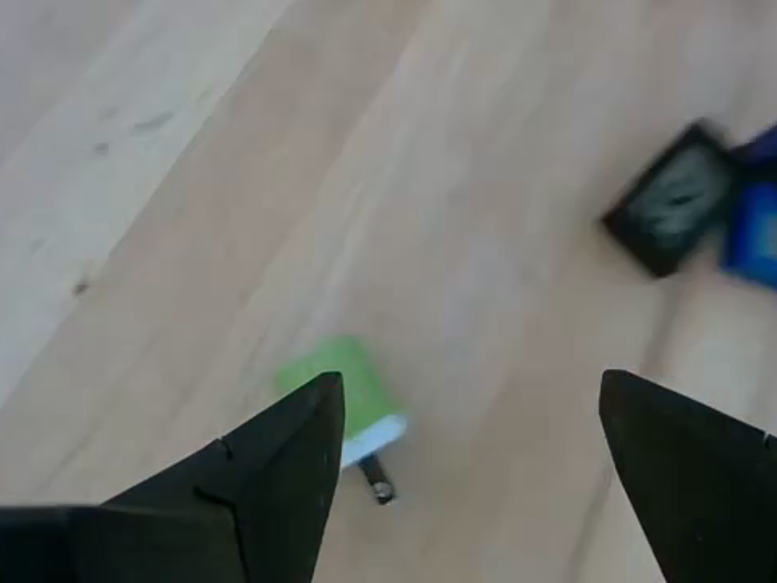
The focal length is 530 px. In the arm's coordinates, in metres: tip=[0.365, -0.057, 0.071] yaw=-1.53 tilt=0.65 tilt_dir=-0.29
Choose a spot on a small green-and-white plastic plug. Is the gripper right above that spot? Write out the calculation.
Small green-and-white plastic plug: pixel (366, 389)
Going straight down, the gripper lands at: (403, 406)
Error right in the picture ≈ -0.017 m
Error up in the picture ≈ 0.003 m
Picture right, in the arm's axes = (cos(yaw), sin(yaw)) = (cos(-1.53), sin(-1.53)) = (0.041, -0.999)
Picture up, in the arm's axes = (-sin(yaw), cos(yaw)) = (0.999, 0.041)
Move = error right · picture right + error up · picture up = -0.017 · (0.041, -0.999) + 0.003 · (0.999, 0.041) = (0.002, 0.017) m
Target = tip + move = (0.365, -0.057) + (0.002, 0.017) = (0.367, -0.040) m
Length of the move = √(0.002² + 0.017²) = 0.017 m
Lined up (within 0.02 m)? 0.017 < 0.02, so yes
